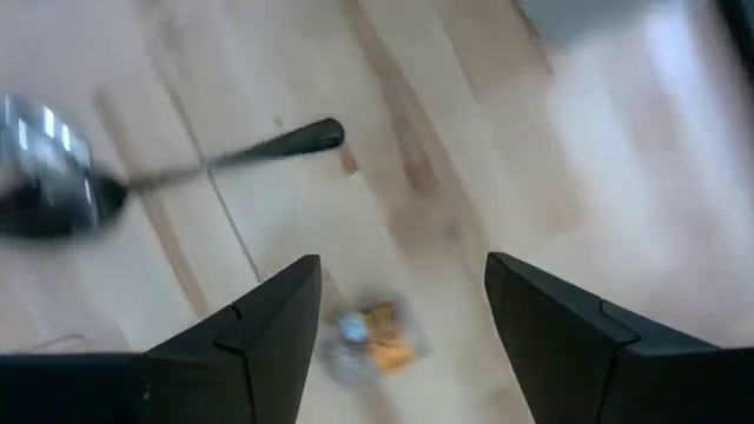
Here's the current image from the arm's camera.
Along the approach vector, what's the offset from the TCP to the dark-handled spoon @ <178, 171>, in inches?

5in

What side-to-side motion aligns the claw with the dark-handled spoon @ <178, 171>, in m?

Left: 0.13m

